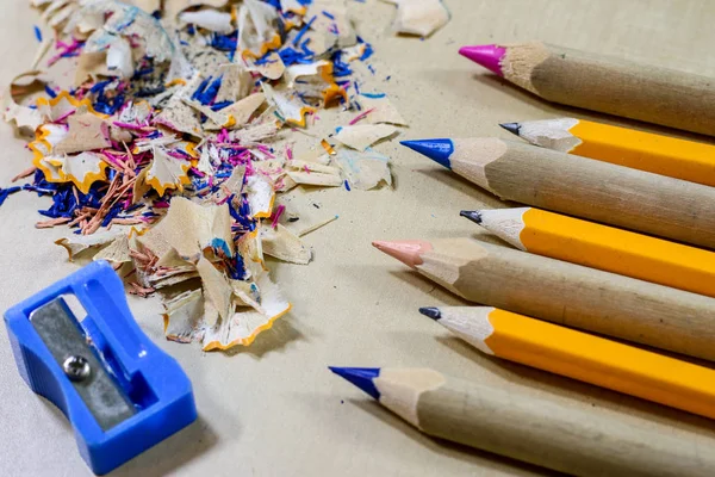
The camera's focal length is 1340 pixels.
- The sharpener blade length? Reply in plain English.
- The real-world length of the sharpener blade comes to approximately 0.8 in.
